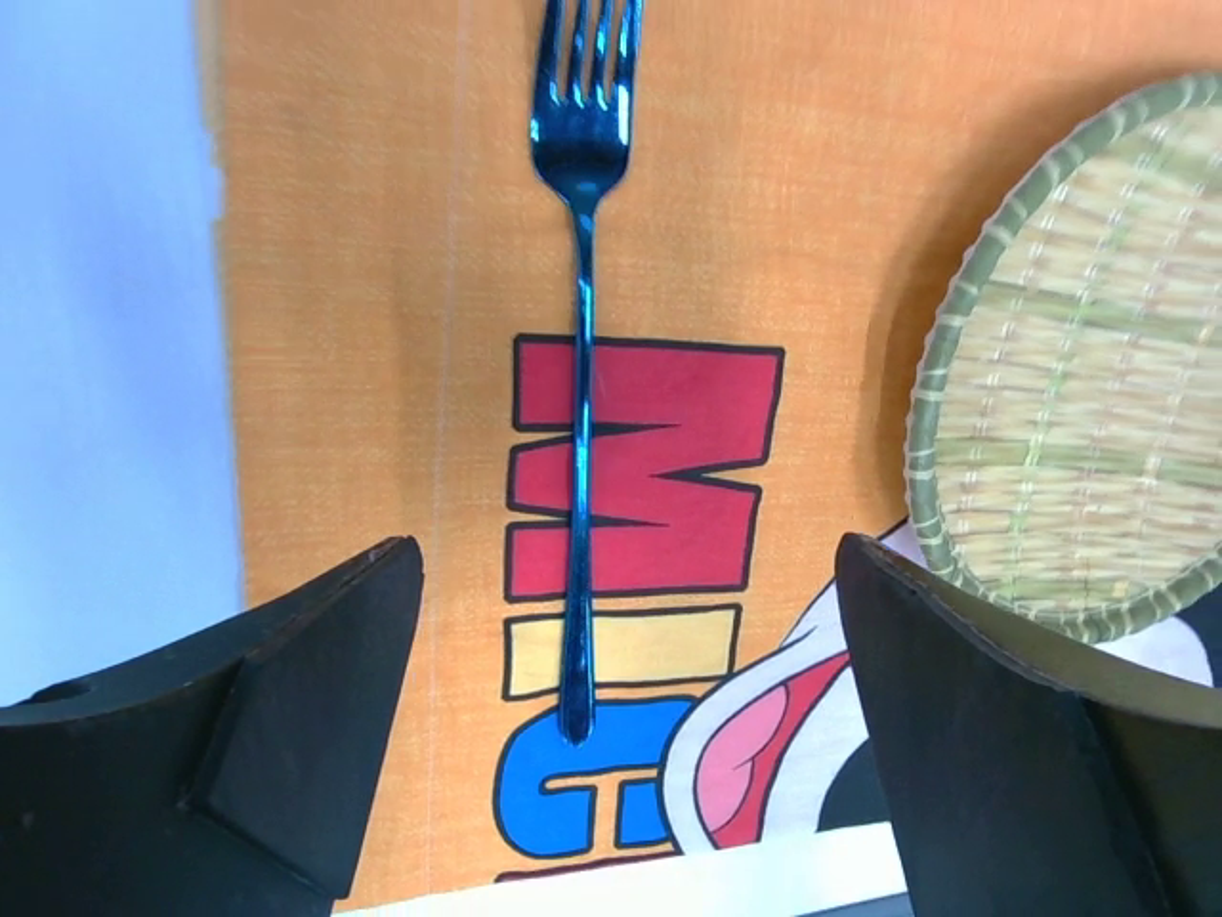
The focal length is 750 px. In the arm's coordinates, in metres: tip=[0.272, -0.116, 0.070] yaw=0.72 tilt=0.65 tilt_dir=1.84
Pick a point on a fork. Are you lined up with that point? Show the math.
Fork: at (583, 381)
Spot straight below the gripper: (562, 474)
Error right in the image ≈ 0.006 m
Error up in the image ≈ 0.025 m
Image right, in the arm's axes = (cos(yaw), sin(yaw)) = (cos(0.72), sin(0.72)) = (0.752, 0.659)
Image up, in the arm's axes = (-sin(yaw), cos(yaw)) = (-0.659, 0.752)
Move = error right * image right + error up * image up = 0.006 * (0.752, 0.659) + 0.025 * (-0.659, 0.752) = (-0.012, 0.023) m
Target = tip + move = (0.272, -0.116) + (-0.012, 0.023) = (0.260, -0.093) m
Length of the move = sqrt((-0.012)^2 + 0.023^2) = 0.026 m
Lined up (within 0.02 m)? 0.026 >= 0.02, so no
